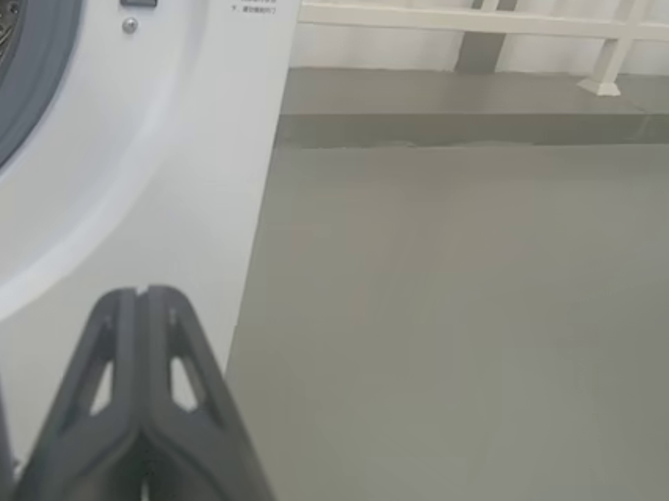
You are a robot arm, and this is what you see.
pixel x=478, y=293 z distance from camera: 1082 mm
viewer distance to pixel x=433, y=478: 780 mm
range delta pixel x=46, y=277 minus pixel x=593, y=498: -356 mm
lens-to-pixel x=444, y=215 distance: 1260 mm
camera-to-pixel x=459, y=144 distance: 1539 mm
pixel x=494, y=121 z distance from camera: 1551 mm
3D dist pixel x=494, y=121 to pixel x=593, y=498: 879 mm
